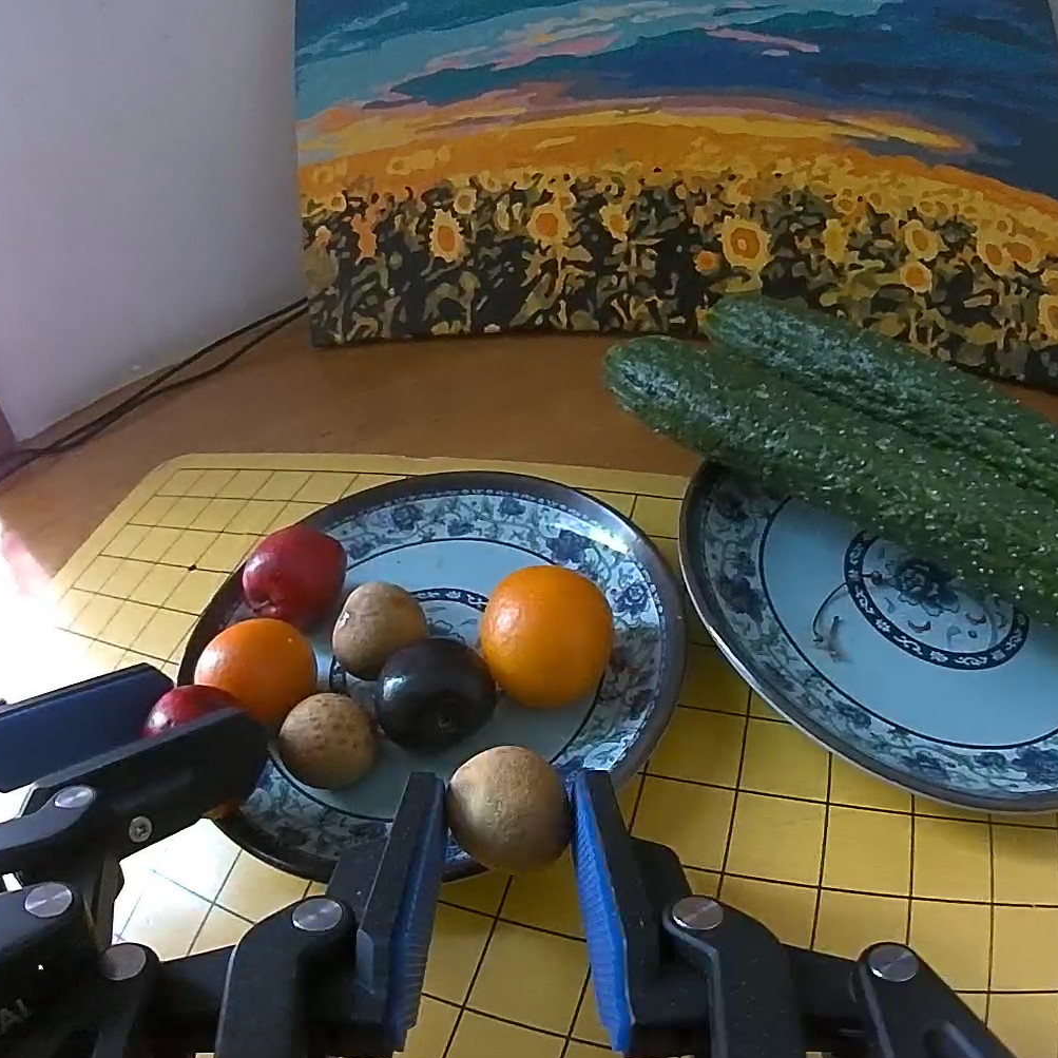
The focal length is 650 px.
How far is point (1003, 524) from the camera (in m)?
0.13
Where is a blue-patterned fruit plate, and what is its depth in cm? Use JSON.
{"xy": [596, 539], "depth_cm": 20.2}
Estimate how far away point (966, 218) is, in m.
0.24
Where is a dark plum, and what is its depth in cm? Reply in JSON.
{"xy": [435, 692], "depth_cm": 15.1}
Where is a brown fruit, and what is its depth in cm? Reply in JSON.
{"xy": [508, 808], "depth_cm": 11.0}
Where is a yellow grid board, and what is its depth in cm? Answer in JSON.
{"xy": [881, 919], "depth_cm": 11.9}
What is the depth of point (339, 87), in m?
0.30
